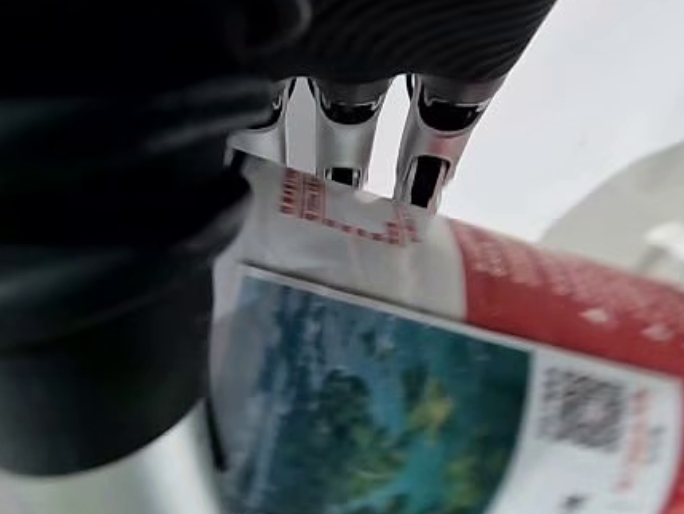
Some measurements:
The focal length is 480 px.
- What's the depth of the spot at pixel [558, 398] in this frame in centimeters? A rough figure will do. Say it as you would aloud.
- eight centimetres
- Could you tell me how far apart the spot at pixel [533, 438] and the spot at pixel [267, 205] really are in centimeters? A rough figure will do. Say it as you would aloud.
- six centimetres
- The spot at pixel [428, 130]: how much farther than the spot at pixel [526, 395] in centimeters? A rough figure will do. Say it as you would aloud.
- four centimetres
